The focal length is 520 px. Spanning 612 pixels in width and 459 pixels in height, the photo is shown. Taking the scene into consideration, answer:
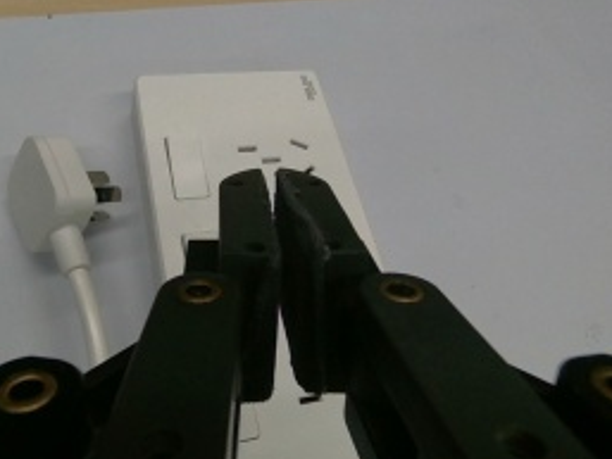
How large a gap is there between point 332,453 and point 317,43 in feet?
0.69

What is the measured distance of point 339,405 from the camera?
17.9 cm

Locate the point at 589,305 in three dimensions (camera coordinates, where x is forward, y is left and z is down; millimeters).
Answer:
(259, -129, 35)

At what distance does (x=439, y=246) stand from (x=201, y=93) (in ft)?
0.42

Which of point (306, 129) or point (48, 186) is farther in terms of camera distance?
point (306, 129)

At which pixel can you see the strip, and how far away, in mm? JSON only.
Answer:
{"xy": [253, 122], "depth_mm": 220}

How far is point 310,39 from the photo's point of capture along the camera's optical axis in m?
0.29

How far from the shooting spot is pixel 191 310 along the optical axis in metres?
0.07

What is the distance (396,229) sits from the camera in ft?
0.81

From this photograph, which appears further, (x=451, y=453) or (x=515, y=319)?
(x=515, y=319)

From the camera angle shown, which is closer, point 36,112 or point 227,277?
point 227,277

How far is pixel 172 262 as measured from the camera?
0.18 meters

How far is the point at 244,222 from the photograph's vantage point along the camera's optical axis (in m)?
0.09

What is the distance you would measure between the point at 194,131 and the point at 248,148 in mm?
24

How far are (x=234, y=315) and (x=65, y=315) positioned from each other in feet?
0.48

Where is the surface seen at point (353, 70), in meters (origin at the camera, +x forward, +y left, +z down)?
(0.286, -0.025, -0.087)

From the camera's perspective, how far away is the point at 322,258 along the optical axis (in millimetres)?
80

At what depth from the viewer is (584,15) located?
1.207 feet
